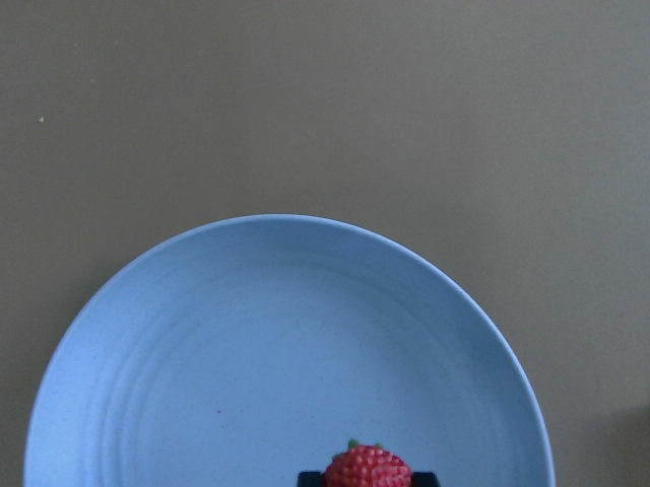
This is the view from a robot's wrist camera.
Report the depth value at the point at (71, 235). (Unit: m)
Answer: 0.244 meters
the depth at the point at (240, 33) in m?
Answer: 0.243 meters
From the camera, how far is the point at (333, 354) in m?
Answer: 0.221 meters
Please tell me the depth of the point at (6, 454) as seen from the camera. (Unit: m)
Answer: 0.239 meters
